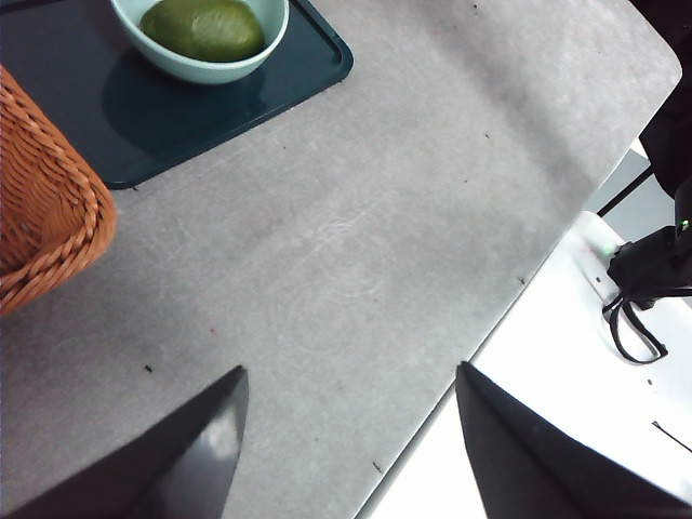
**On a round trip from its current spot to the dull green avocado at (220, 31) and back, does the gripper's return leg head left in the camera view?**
no

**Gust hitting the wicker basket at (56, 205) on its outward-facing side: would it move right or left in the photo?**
right

